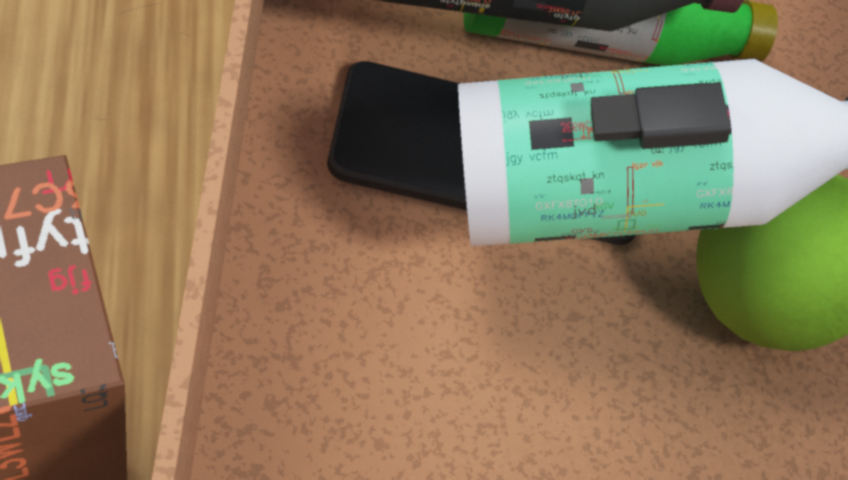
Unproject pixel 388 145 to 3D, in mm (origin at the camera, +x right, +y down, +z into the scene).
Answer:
(-16, -42, 497)

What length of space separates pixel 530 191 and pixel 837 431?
0.184 metres

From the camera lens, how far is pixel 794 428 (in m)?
0.469

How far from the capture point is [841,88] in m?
0.595

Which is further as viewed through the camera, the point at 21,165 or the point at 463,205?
the point at 463,205

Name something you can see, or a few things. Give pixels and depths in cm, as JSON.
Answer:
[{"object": "bottle", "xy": [653, 35], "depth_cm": 53.9}]

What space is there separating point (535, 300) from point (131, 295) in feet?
0.553

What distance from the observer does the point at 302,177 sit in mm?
488

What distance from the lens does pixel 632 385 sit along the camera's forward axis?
46.4 cm

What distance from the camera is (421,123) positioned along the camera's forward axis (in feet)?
1.669

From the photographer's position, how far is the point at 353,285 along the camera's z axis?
0.463 meters

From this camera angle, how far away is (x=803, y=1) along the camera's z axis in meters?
0.630

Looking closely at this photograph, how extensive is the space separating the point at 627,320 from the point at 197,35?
24.0cm

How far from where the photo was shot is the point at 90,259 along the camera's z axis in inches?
10.19

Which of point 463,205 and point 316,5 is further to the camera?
point 316,5

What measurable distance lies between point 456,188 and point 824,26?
26.5cm

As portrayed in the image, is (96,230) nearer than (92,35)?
Yes

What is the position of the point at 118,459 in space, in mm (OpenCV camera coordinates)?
(-76, 55, 277)
